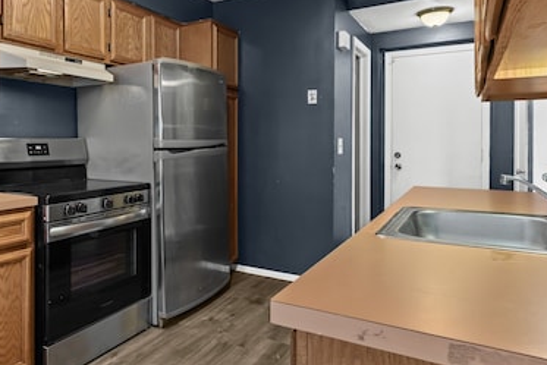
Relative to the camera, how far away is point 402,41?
474 centimetres

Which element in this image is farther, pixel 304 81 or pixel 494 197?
pixel 304 81

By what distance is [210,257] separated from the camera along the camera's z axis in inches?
122

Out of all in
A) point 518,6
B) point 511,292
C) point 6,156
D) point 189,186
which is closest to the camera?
point 518,6

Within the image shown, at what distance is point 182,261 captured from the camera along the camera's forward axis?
2801mm

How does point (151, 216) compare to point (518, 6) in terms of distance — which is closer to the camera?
point (518, 6)

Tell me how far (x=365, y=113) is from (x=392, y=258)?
3.85 meters

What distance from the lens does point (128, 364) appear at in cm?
223

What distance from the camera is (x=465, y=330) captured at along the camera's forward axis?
726mm

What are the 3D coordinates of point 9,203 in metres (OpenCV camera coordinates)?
(-1.16, 0.09, 1.76)

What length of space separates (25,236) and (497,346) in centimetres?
187

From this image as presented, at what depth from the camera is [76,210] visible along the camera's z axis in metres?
2.04

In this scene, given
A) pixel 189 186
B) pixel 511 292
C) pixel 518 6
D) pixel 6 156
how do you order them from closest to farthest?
pixel 518 6 → pixel 511 292 → pixel 6 156 → pixel 189 186

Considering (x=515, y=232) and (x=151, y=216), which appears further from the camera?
(x=151, y=216)

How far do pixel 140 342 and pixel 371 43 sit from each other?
12.8 ft

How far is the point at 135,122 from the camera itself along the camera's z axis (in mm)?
2551

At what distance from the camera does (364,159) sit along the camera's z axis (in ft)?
15.7

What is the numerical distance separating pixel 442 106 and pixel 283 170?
2.02m

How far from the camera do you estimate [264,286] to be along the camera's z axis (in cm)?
354

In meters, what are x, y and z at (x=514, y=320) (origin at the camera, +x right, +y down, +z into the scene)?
(0.38, 0.22, 0.78)

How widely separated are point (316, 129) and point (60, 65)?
2071mm

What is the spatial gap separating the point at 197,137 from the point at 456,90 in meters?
2.98

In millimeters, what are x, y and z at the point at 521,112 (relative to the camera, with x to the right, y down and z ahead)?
(2046, -617, 3905)
